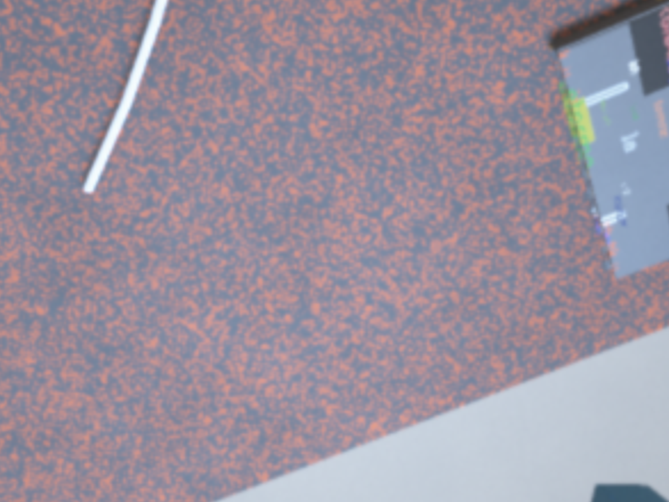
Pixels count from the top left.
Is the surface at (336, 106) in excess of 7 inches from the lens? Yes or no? yes
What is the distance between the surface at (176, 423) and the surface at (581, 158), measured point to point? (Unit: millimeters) about 227 millimeters
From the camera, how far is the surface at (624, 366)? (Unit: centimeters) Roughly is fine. about 154 centimeters
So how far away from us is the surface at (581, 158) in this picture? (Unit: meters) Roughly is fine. about 0.43 meters
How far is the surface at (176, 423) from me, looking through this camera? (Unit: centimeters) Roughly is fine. about 46 centimeters
